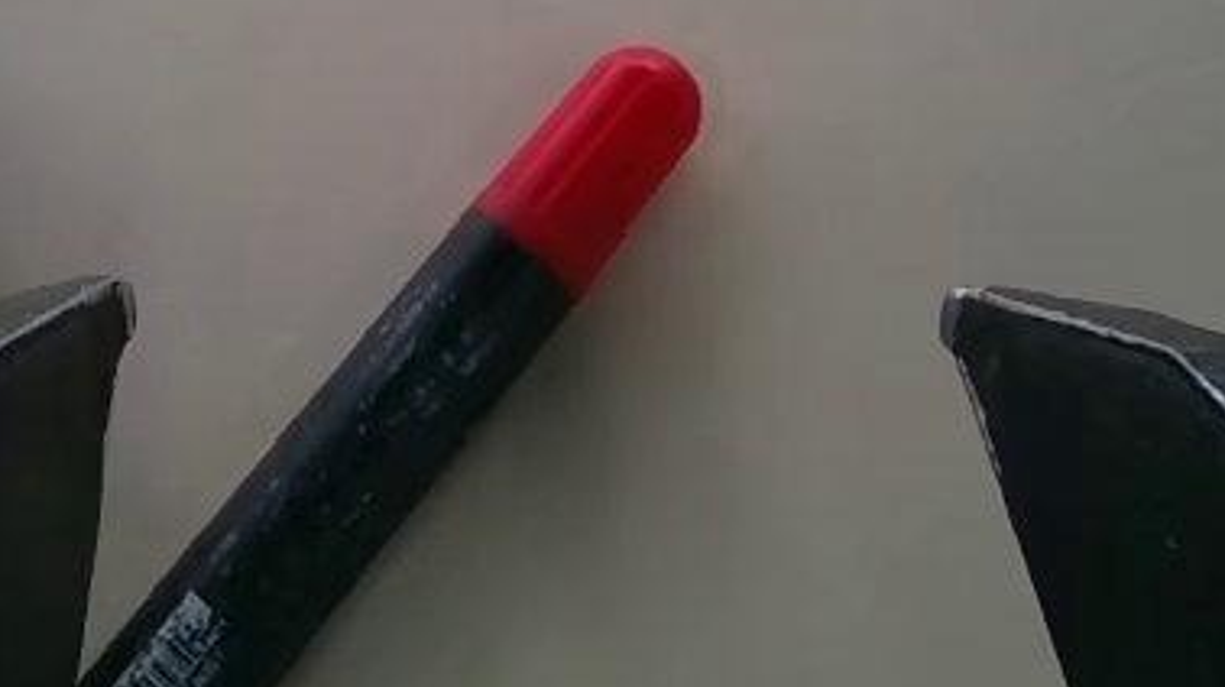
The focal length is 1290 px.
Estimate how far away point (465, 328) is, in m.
0.151
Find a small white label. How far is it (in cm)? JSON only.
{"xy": [183, 652], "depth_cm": 14.5}
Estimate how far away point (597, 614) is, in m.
0.141
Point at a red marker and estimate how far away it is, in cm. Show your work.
Location: (306, 523)
Endpoints: (281, 438), (397, 531)
Span in pixels = sqrt((397 - 281)**2 + (531 - 438)**2) = 149 px
True span ~ 1.7 cm
Depth = focal length * true span / span in pixels = 1290 * 1.7 / 149 = 14.7 cm
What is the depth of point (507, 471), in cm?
15.1
